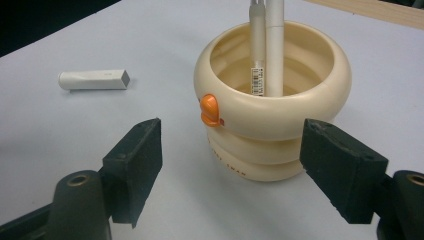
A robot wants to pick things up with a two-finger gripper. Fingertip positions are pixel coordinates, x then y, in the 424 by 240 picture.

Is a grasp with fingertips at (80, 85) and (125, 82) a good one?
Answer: No

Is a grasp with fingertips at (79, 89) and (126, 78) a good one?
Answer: No

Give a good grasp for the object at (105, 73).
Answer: [[96, 102], [107, 68]]

